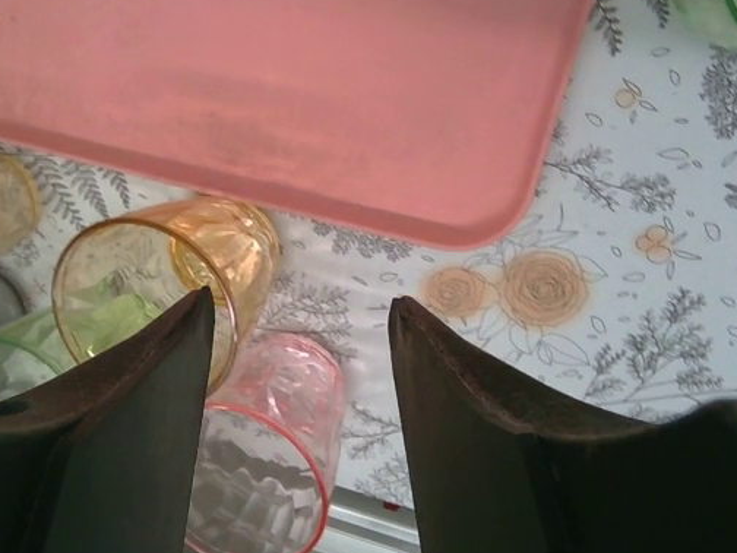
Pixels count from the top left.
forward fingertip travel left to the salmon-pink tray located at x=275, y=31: 0.166 m.
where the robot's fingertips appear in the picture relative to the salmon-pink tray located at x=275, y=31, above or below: Below.
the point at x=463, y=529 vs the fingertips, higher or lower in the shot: Lower.
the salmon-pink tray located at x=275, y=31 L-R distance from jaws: Left 0.014 m.
